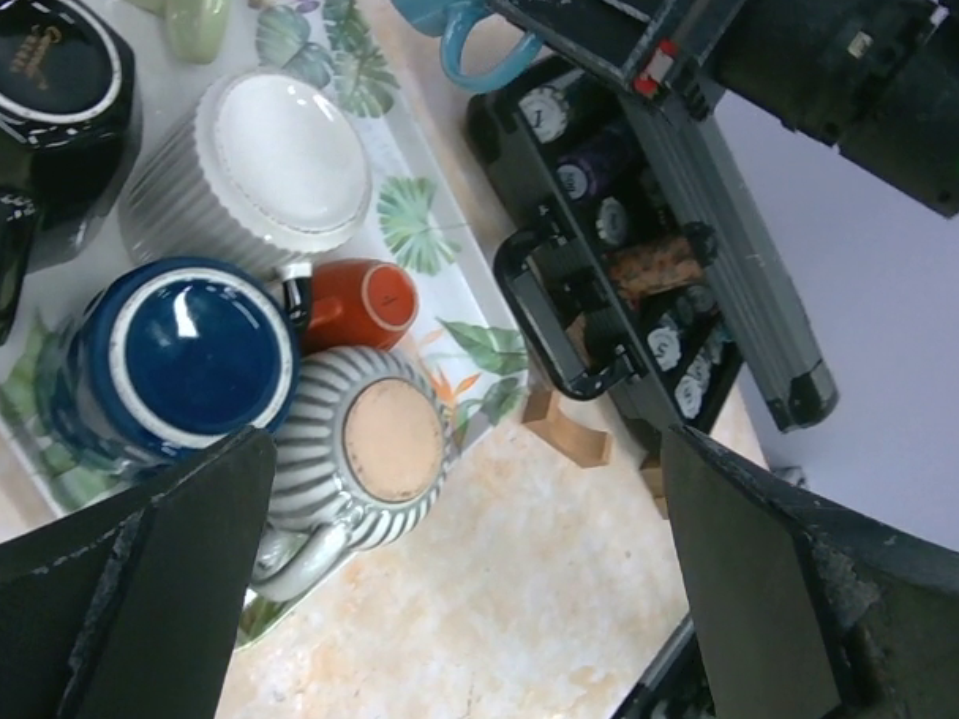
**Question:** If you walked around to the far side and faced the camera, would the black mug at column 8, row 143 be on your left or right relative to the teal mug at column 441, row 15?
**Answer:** right

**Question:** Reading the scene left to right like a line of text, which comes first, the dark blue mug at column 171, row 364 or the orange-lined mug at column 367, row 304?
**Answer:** the dark blue mug

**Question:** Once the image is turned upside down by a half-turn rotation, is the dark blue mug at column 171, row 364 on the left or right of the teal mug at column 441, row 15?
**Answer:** right

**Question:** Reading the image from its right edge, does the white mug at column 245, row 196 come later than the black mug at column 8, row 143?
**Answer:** no

